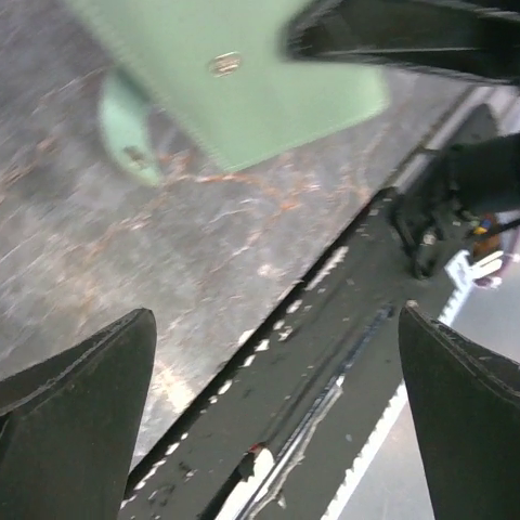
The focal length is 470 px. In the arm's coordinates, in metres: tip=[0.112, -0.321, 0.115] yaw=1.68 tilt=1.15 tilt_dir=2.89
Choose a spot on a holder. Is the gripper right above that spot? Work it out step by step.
Holder: pixel (248, 76)
Where the gripper would land: (145, 323)
Offset right in the image ≈ -0.004 m
Offset up in the image ≈ 0.087 m
Image right, in the arm's axes = (cos(yaw), sin(yaw)) = (cos(1.68), sin(1.68)) = (-0.109, 0.994)
Image up, in the arm's axes = (-sin(yaw), cos(yaw)) = (-0.994, -0.109)
Move = offset right × image right + offset up × image up = -0.004 × (-0.109, 0.994) + 0.087 × (-0.994, -0.109) = (-0.086, -0.013) m
New position = tip + move = (0.112, -0.321) + (-0.086, -0.013) = (0.026, -0.334) m
Distance to move = √((-0.086)² + (-0.013)²) = 0.087 m
Lined up (within 0.02 m)? 0.087 ≥ 0.02, so no
